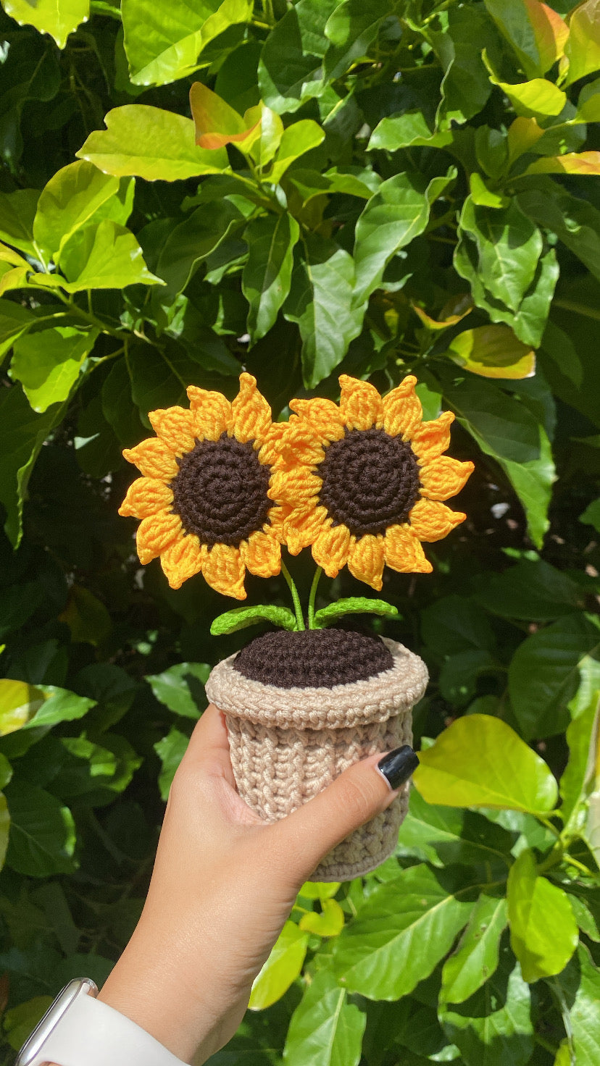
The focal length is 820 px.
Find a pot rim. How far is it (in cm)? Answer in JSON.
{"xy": [322, 698], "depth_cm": 30.4}
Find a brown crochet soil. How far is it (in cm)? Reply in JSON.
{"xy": [311, 659], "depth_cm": 31.8}
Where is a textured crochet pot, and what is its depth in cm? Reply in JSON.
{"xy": [317, 725], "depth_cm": 30.5}
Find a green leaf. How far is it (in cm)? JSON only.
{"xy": [509, 444], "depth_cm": 37.7}
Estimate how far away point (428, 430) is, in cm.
32.1
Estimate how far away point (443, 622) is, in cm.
51.0
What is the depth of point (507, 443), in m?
0.378
